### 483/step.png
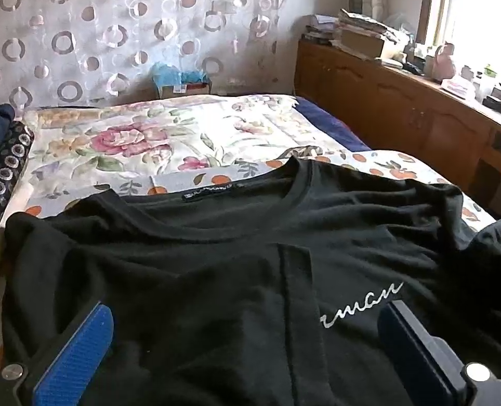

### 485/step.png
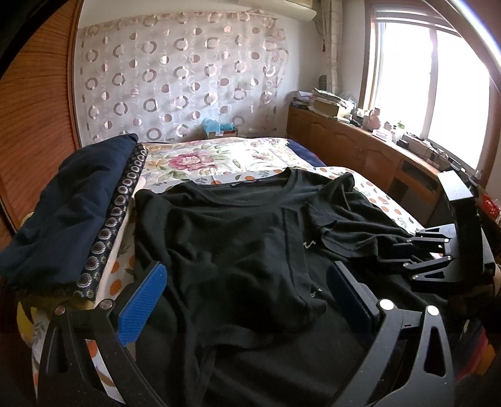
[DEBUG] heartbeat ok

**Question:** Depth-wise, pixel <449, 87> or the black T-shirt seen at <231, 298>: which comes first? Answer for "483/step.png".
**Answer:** The black T-shirt seen at <231, 298> is nearer.

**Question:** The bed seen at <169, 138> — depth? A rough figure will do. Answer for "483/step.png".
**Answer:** Looks like 102 centimeters.

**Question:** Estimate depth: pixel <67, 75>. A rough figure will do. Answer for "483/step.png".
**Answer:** Estimated at 154 centimeters.

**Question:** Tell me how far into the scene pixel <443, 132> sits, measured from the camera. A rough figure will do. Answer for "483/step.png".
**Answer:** The camera is 125 centimeters from pixel <443, 132>.

